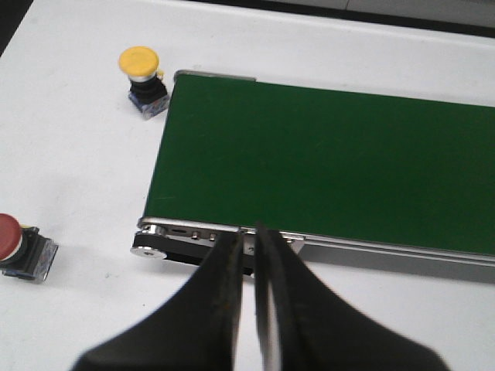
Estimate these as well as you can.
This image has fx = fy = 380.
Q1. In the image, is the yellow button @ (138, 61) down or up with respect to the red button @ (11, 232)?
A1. up

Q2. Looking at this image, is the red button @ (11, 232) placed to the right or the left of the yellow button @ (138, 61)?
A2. left

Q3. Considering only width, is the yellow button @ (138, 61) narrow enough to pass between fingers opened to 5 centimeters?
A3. yes

